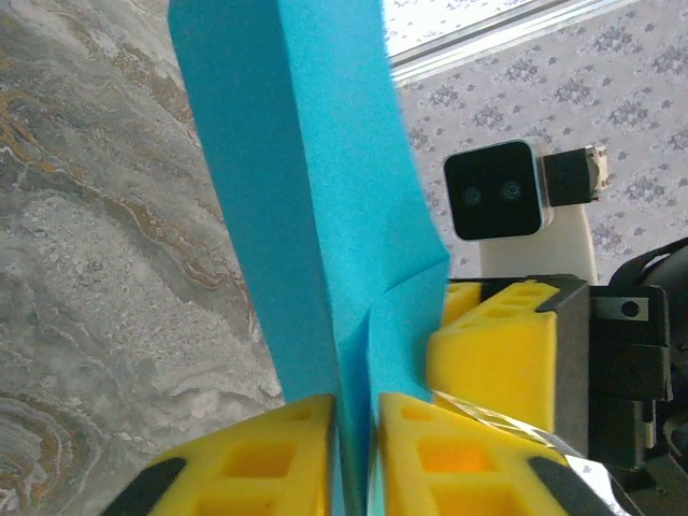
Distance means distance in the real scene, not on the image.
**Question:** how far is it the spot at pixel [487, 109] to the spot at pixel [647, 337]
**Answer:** Approximately 24.7 in.

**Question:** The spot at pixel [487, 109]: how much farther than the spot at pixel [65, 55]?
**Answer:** The spot at pixel [487, 109] sits 19.0 in further back.

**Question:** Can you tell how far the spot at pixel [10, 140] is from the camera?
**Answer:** It's 7.5 in away.

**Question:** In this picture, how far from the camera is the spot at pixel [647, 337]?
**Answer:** Maybe 6.2 in.

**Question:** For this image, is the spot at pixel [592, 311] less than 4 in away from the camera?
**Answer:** no

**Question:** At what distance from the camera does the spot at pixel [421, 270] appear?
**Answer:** The depth is 5.0 in.

